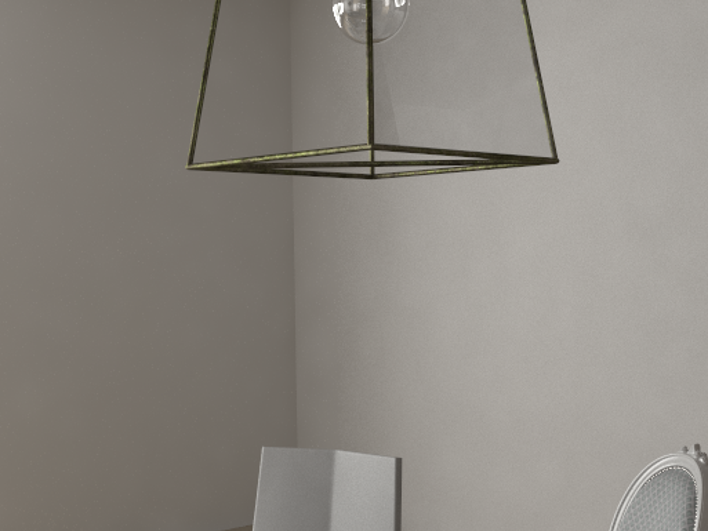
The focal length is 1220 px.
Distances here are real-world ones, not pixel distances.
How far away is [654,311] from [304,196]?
1.88 meters

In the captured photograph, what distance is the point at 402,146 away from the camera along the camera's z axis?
124cm

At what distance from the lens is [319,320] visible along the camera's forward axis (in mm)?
5488

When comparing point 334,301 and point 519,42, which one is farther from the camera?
point 334,301

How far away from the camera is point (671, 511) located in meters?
2.07

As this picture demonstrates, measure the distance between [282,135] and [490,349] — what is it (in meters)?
1.48

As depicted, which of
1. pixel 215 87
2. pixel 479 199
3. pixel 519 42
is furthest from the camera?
pixel 215 87

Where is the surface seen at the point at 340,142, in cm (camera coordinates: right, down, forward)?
(-6, -53, 538)

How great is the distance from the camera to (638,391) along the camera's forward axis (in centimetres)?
429

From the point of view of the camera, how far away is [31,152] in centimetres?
469

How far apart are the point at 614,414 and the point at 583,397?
0.48 feet

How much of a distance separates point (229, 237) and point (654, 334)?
6.45 feet

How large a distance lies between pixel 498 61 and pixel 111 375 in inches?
149

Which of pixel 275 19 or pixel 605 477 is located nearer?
pixel 605 477

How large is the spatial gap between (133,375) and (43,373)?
411 mm

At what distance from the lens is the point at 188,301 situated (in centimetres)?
519

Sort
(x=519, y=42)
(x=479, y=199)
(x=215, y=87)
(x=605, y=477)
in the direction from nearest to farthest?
(x=519, y=42)
(x=605, y=477)
(x=479, y=199)
(x=215, y=87)

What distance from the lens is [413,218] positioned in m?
5.07

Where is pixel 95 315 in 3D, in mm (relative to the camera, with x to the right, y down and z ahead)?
(-1031, 199, 4876)

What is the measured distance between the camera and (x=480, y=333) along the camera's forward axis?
481cm

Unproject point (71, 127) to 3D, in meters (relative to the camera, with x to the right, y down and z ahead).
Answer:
(-1.11, -0.54, 4.81)

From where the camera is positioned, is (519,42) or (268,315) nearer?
(519,42)

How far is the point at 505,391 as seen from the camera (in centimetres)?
472
